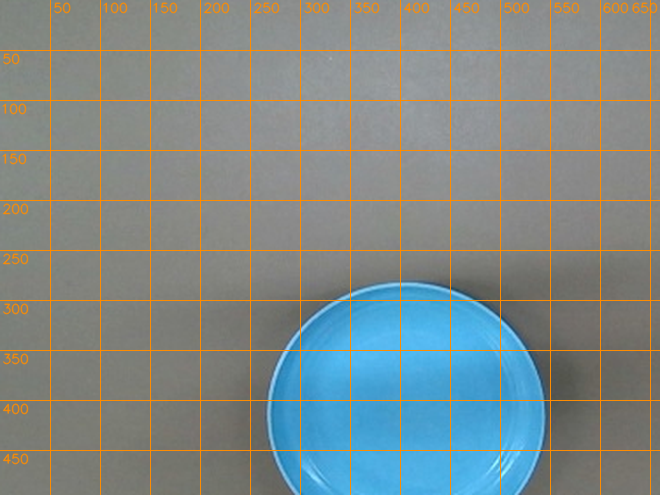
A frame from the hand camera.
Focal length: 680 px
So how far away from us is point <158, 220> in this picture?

20.2 inches.

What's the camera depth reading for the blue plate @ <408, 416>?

19.5 inches.

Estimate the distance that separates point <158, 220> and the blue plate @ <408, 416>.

9.1 inches.

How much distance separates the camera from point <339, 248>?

19.5 inches.

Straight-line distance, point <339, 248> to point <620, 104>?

8.8 inches.

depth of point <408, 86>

18.7 inches.

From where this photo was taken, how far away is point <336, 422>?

19.8 inches.

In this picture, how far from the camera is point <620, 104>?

17.9 inches.

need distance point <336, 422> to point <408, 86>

9.8 inches.

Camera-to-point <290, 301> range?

19.9 inches.

